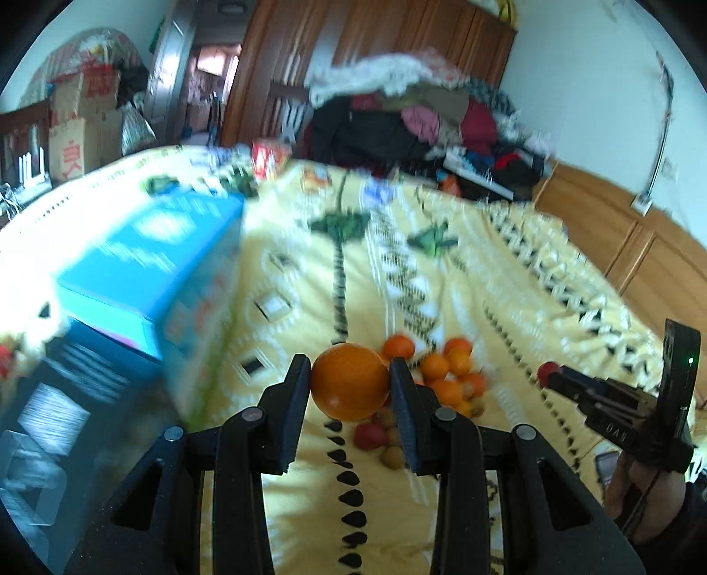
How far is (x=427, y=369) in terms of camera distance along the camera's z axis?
11.93 inches

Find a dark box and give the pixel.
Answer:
(66, 398)

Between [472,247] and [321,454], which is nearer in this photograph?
[321,454]

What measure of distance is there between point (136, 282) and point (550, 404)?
47.8cm

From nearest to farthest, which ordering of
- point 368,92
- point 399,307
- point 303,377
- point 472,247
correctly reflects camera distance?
1. point 303,377
2. point 399,307
3. point 472,247
4. point 368,92

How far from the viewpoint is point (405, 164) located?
1277 millimetres

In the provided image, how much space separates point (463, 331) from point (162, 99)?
2.540 metres

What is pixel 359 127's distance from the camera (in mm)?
1182

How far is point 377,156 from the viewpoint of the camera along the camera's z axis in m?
1.244

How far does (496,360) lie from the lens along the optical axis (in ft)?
1.223

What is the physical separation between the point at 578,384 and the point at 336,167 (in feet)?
4.449

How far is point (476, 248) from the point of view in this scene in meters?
0.778

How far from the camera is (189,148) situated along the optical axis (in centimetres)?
86.4

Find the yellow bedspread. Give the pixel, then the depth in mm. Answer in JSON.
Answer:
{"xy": [486, 283], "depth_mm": 586}

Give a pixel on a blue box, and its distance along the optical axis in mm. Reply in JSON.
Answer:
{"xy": [150, 257], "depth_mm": 121}

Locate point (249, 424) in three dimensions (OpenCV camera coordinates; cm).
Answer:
(-3.0, 3.7, 6.8)

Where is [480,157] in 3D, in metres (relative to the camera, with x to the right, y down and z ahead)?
(0.688, -0.738, 1.215)

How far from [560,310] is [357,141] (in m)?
1.161

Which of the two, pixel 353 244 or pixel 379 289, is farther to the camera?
pixel 353 244

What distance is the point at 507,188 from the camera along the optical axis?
1174mm
